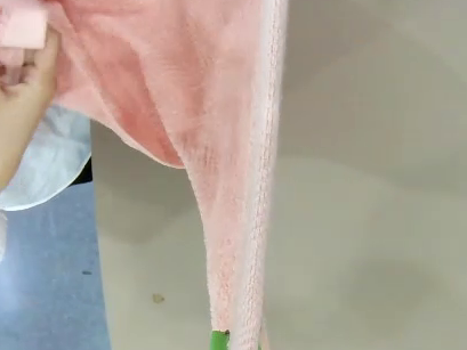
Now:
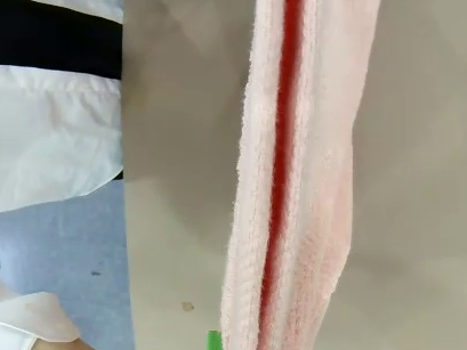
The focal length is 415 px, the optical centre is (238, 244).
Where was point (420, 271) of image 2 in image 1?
[391, 259]
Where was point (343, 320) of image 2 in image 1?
[313, 311]
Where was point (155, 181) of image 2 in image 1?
[124, 174]
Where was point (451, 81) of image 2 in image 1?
[417, 62]
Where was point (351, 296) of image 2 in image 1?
[320, 286]
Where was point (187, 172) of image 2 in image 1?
[154, 164]
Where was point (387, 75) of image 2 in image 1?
[350, 59]
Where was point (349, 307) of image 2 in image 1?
[320, 297]
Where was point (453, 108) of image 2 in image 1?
[420, 90]
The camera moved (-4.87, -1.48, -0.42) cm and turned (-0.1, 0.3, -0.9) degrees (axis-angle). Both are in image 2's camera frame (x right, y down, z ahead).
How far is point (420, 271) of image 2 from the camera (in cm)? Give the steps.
Match in image 1: (391, 259)
Lens distortion: too large to triangulate
Depth: about 53.3 cm
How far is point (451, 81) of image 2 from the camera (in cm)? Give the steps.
Match in image 1: (417, 62)
Lens distortion: too large to triangulate
Depth: about 45.2 cm
